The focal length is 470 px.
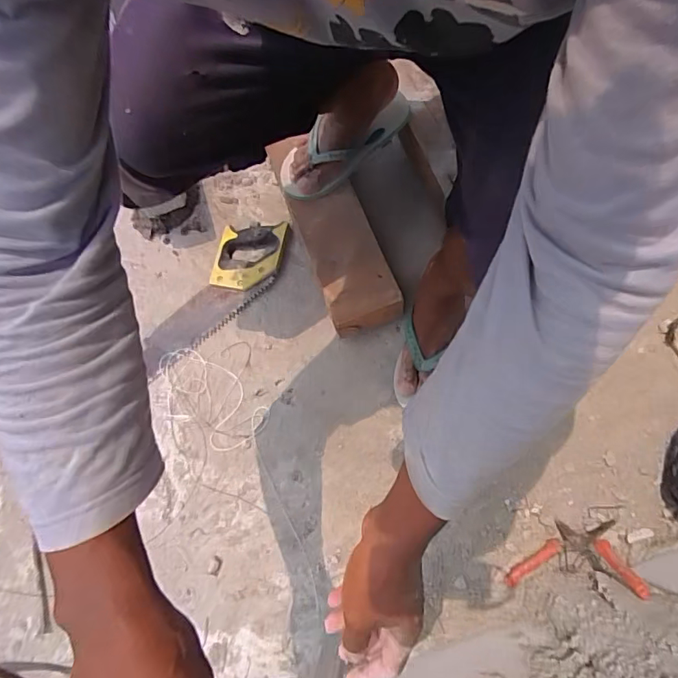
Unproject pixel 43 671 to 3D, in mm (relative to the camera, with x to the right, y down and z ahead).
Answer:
(-411, 464, 705)

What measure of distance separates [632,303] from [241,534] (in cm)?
65.7

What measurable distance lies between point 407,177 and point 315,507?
1.977ft

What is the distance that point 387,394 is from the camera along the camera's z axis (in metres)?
0.77

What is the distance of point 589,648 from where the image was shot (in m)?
0.48

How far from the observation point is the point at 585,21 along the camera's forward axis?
0.598 feet

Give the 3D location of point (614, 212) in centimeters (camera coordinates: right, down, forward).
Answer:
(12.8, -5.8, 20.4)

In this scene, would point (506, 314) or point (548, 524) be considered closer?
point (506, 314)

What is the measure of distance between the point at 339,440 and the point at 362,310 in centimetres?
21.2

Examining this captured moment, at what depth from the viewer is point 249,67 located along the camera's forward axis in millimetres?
463

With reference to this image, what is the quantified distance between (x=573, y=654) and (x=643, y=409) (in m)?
0.41

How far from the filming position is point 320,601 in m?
0.69

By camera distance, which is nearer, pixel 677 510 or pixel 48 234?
pixel 48 234

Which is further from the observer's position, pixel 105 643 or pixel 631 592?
pixel 631 592

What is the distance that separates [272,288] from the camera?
82.2 centimetres

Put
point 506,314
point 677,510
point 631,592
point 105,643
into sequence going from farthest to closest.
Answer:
point 677,510 > point 631,592 > point 105,643 > point 506,314

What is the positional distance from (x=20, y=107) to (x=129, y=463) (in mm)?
218

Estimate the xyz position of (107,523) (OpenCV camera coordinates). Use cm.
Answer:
(-14.2, 11.4, 30.6)

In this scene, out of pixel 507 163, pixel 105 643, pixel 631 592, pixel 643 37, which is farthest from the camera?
pixel 631 592

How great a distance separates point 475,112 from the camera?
34.6 centimetres

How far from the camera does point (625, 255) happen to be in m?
0.22

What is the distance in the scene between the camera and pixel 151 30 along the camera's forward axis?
37.2 cm

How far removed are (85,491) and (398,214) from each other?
2.388 ft
